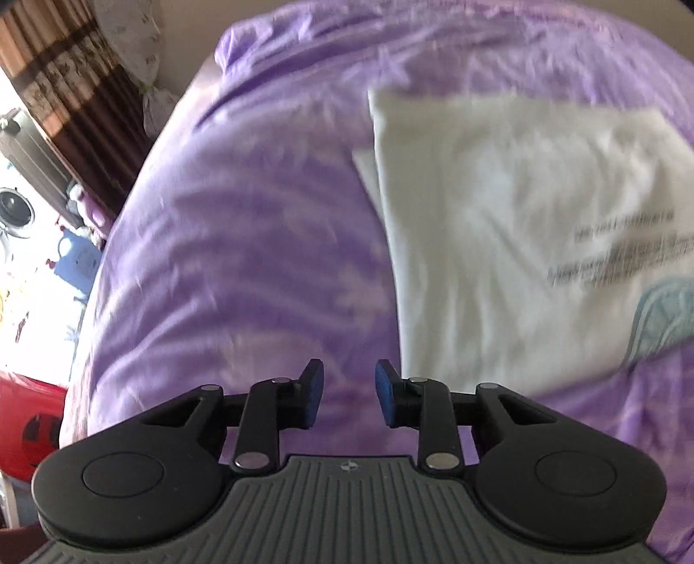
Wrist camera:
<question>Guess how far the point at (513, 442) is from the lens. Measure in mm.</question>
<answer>62 millimetres</answer>
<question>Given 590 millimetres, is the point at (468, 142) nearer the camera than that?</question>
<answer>yes</answer>
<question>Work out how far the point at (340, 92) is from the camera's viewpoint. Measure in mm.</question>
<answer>314 millimetres</answer>
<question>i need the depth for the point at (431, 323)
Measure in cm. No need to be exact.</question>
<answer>22 centimetres</answer>
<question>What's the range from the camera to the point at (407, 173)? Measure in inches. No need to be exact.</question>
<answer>11 inches</answer>
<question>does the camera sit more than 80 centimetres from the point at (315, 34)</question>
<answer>no</answer>
